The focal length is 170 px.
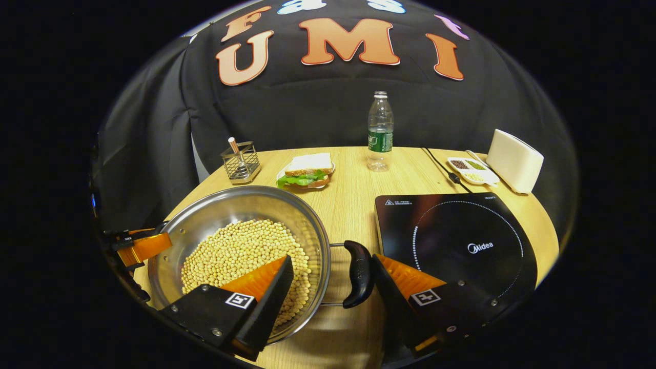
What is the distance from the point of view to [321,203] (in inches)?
12.60

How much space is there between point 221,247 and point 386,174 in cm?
39.9

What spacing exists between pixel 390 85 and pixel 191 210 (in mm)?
687

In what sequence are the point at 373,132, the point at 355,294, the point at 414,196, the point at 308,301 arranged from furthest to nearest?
the point at 373,132, the point at 414,196, the point at 308,301, the point at 355,294

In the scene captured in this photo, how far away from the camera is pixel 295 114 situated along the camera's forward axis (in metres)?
0.535

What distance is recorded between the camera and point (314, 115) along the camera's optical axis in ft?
1.790

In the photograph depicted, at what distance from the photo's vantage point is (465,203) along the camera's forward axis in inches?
7.83

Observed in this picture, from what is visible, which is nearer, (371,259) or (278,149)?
(371,259)

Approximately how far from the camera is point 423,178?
362 millimetres

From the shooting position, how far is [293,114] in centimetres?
53.6

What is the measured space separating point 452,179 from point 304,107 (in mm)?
537

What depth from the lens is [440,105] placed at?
1.461 feet

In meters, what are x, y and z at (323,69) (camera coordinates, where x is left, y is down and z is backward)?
(0.019, -0.479, -0.432)

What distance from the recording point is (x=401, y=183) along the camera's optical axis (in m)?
0.357

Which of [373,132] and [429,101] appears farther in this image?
[429,101]

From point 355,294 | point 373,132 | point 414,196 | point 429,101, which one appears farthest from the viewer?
point 429,101

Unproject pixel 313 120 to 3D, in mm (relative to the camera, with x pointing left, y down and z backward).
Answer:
(56, -289, -559)

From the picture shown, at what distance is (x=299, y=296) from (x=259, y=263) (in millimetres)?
79

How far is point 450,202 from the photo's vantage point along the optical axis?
0.682 feet

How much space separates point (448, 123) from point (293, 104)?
0.620 metres

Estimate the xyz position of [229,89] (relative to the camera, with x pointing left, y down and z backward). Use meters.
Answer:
(0.404, -0.459, -0.452)

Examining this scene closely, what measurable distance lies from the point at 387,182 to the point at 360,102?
368 mm
